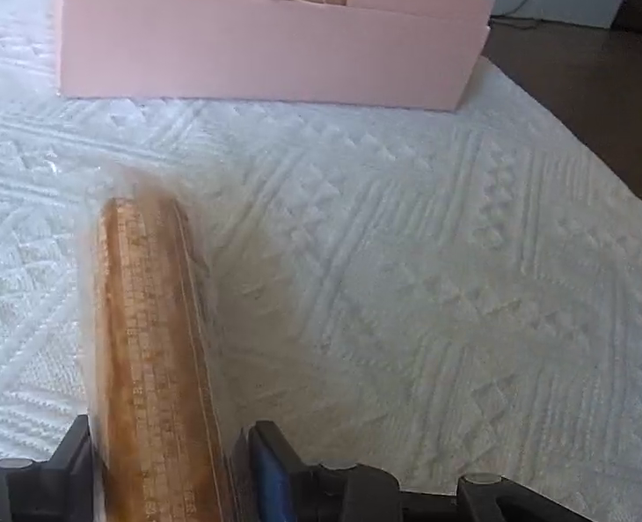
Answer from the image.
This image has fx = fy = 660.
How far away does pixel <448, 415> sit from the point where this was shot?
19.8 centimetres
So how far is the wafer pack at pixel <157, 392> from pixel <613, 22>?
280.2 centimetres
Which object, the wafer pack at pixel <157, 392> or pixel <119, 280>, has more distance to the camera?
pixel <119, 280>
